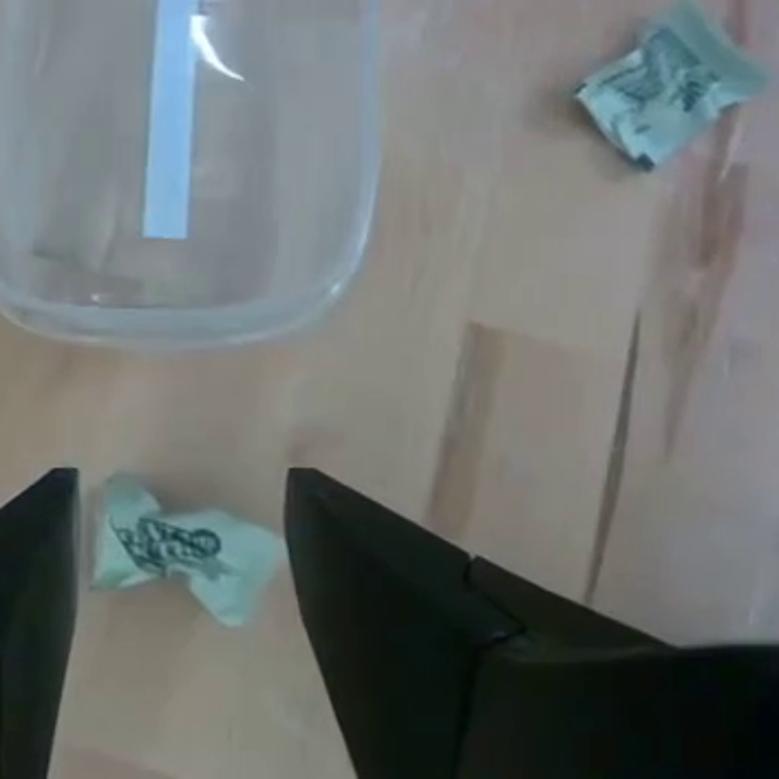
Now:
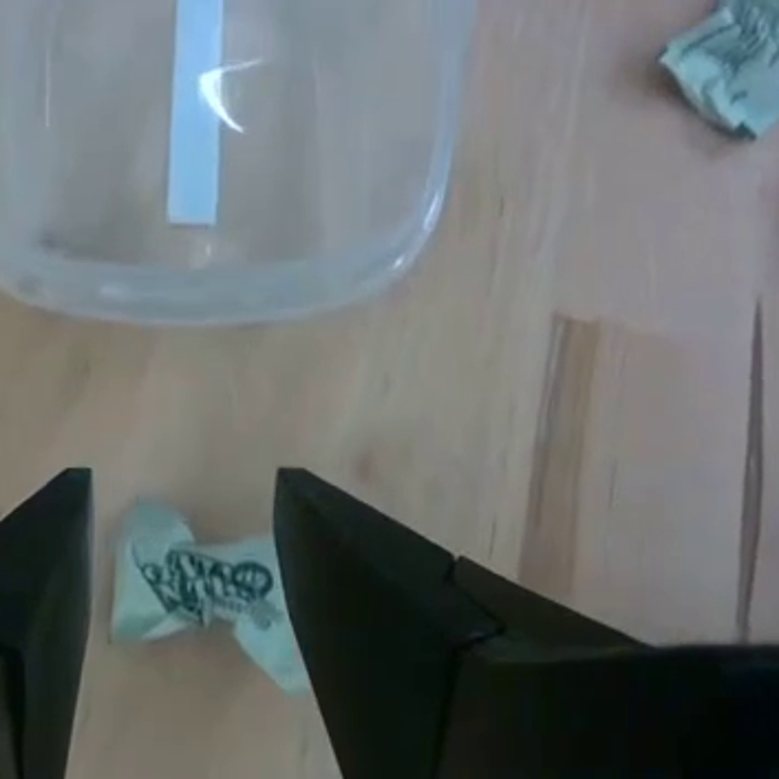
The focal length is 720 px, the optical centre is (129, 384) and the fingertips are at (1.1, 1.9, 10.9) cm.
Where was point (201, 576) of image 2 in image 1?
[164, 540]
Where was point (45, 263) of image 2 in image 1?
[37, 302]
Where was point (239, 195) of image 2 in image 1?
[204, 219]
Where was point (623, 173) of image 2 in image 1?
[537, 197]
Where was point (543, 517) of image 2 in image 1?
[444, 497]
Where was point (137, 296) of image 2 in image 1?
[116, 326]
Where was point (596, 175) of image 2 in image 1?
[513, 199]
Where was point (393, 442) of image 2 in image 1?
[328, 430]
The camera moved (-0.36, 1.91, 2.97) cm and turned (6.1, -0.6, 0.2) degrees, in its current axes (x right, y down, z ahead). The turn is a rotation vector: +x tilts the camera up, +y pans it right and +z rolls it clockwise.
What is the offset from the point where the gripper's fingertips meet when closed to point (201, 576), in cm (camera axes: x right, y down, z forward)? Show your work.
Match in image 1: (164, 540)
Lens distortion: small
Without the rotation = (164, 540) rotated by (-6.1, 0.6, -0.2) degrees = (173, 622)
Shift in y = 622 - 576 = 46 px
Pixels from centre = 622 - 384 = 238 px
Depth = (focal length * move down - pixels from centre * move ahead) / shift = (720 * 1.91 - 238 * 2.97) / 46 = (1375.2 - 706.86) / 46 = 668.34 / 46 = 14.5 cm
Right of the camera = (x - centre x) * depth / focal length = (201 - 129) * 14.5 / 720 = 1.4 cm
Down from the camera = (y - centre y) * depth / focal length = (576 - 384) * 14.5 / 720 = 3.9 cm
Offset = (right, down, depth) - fingertips = (1.4, 3.9, 14.5) - (1.1, 1.9, 10.9) = (0.3, 2.0, 3.6) cm
Between the fingers? no
